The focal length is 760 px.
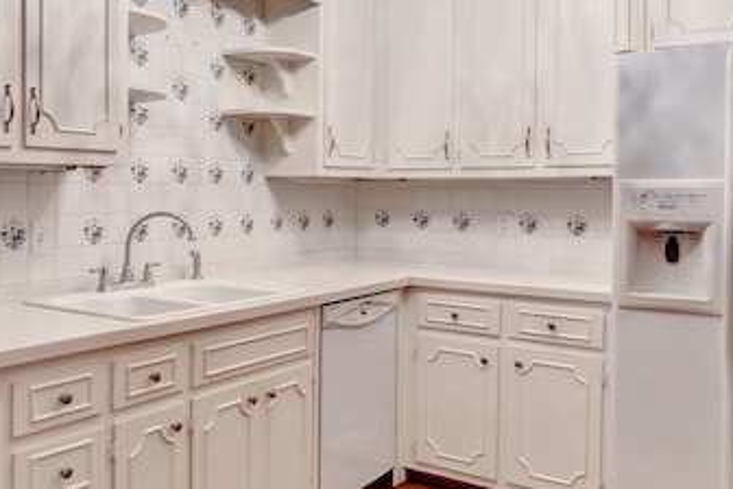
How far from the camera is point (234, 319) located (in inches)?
85.8

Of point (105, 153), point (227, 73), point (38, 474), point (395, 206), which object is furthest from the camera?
point (395, 206)

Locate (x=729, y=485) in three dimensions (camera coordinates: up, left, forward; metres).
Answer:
(-0.71, -1.06, 2.44)

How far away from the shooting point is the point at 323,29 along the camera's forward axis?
10.2 feet

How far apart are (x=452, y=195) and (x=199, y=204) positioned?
4.25ft

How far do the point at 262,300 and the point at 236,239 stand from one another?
2.74ft

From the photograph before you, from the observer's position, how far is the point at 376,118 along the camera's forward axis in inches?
137

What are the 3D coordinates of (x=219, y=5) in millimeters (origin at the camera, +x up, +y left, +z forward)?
(962, 594, 2951)

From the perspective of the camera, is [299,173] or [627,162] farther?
[299,173]

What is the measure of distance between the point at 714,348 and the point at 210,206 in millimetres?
1786

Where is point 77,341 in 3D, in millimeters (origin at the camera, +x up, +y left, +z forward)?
(-224, 667, 1691)

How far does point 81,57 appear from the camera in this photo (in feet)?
6.66

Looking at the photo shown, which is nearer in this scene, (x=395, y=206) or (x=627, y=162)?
(x=627, y=162)

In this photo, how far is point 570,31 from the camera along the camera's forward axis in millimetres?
3100

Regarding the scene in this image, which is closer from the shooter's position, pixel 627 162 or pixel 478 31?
pixel 627 162

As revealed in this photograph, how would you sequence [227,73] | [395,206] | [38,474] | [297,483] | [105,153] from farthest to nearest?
[395,206] > [227,73] > [297,483] > [105,153] > [38,474]

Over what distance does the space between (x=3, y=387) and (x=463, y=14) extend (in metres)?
2.48

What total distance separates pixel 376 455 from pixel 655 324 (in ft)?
3.80

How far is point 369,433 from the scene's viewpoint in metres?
2.97

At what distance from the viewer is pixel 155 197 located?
106 inches

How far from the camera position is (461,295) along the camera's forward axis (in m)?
3.02

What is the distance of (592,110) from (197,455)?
6.55 feet

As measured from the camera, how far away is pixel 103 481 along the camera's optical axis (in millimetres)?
1827
